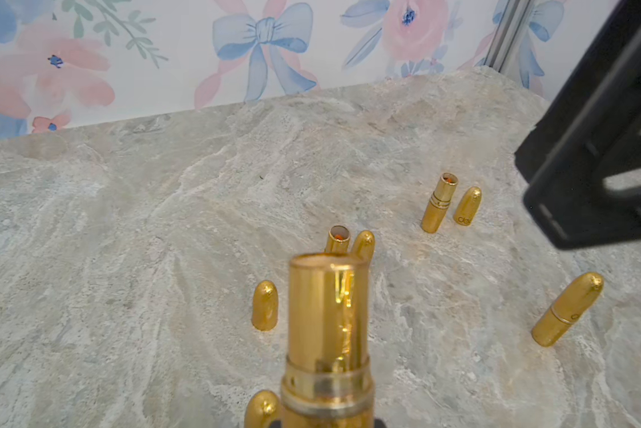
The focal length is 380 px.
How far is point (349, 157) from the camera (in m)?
0.461
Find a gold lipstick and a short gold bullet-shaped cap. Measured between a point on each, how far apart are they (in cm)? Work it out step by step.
Gold lipstick: at (329, 380), depth ≈ 7.0 cm
Short gold bullet-shaped cap: at (580, 295), depth ≈ 27.7 cm
Difference in the image plane ≈ 18.4 cm
Depth difference = 27.7 - 7.0 = 20.7 cm
Distance = √(difference in the image plane² + depth difference²) = √(18.4² + 20.7²) = 27.7 cm
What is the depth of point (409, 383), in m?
0.273
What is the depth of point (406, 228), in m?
0.389
